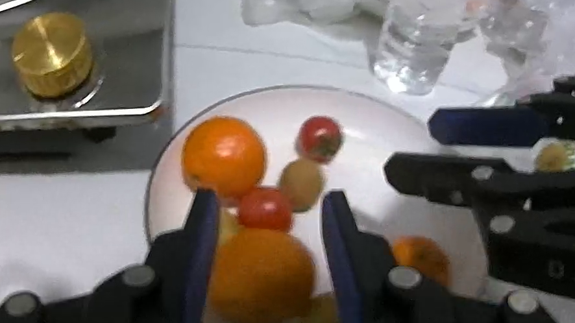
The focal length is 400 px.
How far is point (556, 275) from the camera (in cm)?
7.2
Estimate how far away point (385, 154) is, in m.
0.244
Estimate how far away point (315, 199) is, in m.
0.207
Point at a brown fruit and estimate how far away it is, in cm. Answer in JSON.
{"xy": [300, 183], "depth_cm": 20.1}
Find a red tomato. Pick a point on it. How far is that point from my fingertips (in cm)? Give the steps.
Where the fingertips would meet: pixel (265, 206), depth ≈ 13.1 cm
Red tomato: pixel (263, 209), depth ≈ 18.2 cm
Forward = object depth - fingertip depth = 18.2 - 13.1 = 5.1 cm
Right of the fingertips ≈ -0.1 cm
Down from the fingertips ≈ 1.5 cm
Distance = sqrt(forward^2 + right^2 + down^2) = sqrt(5.1^2 + (-0.1)^2 + 1.5^2) = 5.3 cm
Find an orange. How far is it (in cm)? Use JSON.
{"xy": [263, 274], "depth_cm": 14.0}
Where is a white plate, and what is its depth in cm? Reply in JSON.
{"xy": [379, 130], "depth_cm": 24.9}
